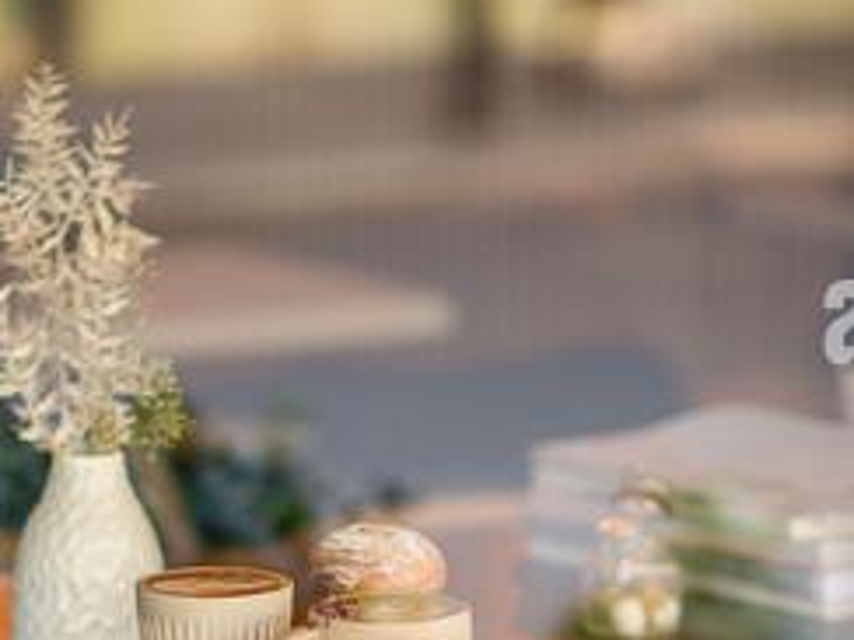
Please report the distance between the lens and the white ceramic vase.
a) 5.3 m
b) 2.8 m
c) 10.0 m
d) 1.5 m

b

